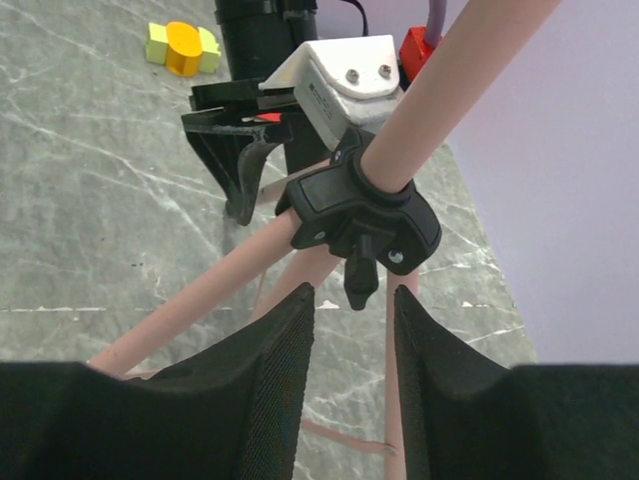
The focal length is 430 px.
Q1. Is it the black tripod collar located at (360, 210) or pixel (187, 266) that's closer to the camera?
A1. That's the black tripod collar located at (360, 210).

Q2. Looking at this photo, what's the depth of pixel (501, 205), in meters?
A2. Estimated at 0.625 meters.

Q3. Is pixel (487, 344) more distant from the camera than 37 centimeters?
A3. Yep.

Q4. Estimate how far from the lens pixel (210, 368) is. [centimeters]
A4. Roughly 7.8 centimeters.

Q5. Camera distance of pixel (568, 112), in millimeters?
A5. About 539 millimeters.

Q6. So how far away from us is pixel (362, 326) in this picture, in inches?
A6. That's 18.2 inches.

